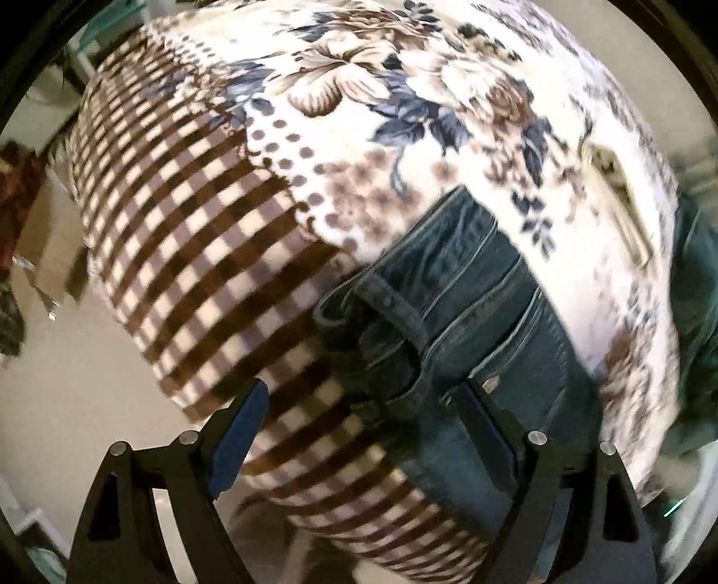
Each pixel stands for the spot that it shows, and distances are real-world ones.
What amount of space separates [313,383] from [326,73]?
281mm

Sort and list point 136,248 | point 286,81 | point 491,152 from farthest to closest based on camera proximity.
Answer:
point 491,152 → point 286,81 → point 136,248

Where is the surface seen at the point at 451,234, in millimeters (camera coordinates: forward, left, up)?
(161, -57, 43)

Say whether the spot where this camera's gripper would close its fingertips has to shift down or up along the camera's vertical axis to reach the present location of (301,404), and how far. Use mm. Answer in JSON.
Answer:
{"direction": "down", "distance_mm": 35}

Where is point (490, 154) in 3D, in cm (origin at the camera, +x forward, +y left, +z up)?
(22.0, -12.8, 14.7)

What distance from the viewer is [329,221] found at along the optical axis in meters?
0.183

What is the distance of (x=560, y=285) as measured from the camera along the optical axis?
22.8 cm

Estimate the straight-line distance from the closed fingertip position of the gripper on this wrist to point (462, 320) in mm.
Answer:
72

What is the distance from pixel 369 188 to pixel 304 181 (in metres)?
0.049

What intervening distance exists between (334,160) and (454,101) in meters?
0.163

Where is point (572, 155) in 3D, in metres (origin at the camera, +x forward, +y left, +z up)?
(0.255, -0.299, 0.208)

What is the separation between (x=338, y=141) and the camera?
0.626ft

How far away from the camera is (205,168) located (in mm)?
170

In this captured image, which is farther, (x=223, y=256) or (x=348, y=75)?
(x=348, y=75)

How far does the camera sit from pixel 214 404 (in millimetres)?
165

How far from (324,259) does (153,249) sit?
0.138m

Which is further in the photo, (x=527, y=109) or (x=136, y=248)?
(x=527, y=109)

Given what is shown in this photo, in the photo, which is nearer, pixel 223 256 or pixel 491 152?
pixel 223 256

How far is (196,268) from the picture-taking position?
0.543ft

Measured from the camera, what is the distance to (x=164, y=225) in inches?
6.42

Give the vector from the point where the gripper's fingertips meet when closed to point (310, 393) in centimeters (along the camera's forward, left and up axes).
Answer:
(4.4, 3.4, -2.7)

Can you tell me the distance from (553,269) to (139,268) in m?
0.378

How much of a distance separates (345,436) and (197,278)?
15.4 centimetres

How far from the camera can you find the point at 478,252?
164 millimetres

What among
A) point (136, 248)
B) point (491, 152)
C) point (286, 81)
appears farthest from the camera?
point (491, 152)

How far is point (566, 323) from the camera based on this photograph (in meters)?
0.229

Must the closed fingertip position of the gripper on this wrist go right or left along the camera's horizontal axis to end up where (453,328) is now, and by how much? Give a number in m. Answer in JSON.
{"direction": "right", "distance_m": 0.056}
